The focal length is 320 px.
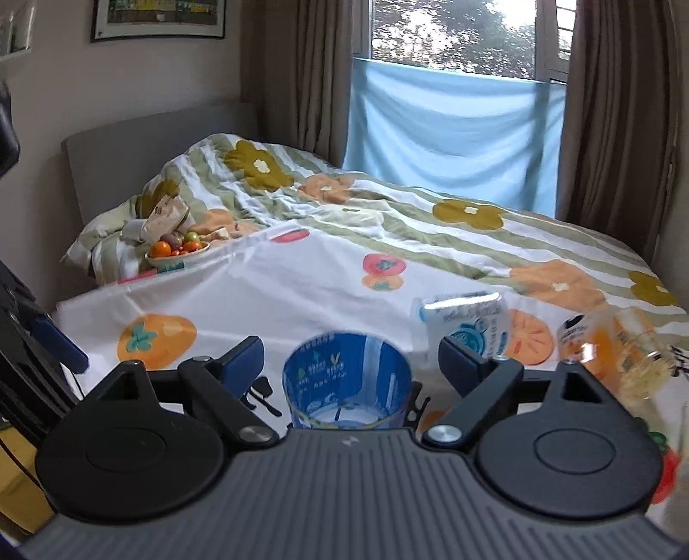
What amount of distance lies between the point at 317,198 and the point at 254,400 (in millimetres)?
1095

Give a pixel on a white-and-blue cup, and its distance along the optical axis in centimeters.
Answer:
[465, 319], 23.2 centimeters

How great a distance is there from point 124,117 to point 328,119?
1.029 m

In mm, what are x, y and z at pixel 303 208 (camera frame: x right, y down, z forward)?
(-161, -205, 1151)

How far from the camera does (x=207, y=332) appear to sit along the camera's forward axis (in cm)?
29.7

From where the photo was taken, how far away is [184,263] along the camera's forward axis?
1.133ft

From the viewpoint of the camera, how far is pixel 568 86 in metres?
0.959

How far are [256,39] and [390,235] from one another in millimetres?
1428

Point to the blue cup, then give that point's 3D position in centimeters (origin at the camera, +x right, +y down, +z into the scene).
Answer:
[345,379], at (-0.2, 7.0, 18.9)

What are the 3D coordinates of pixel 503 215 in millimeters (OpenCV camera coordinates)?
(556, -176, 1048)

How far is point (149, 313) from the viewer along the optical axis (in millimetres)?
300

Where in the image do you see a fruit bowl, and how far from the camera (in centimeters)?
(177,252), 80.3 centimeters

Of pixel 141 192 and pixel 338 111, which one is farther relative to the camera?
pixel 338 111

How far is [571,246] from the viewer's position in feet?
2.917

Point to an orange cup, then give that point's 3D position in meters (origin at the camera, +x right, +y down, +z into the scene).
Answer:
[607,350], at (0.201, 0.066, 0.182)

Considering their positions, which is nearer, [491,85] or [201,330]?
[201,330]

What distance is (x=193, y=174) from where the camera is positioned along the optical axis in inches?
43.10

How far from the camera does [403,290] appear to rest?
37.1 cm

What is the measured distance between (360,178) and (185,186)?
71.6 centimetres

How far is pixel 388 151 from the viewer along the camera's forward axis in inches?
63.97

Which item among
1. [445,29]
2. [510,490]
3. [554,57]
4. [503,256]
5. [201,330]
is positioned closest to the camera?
[510,490]
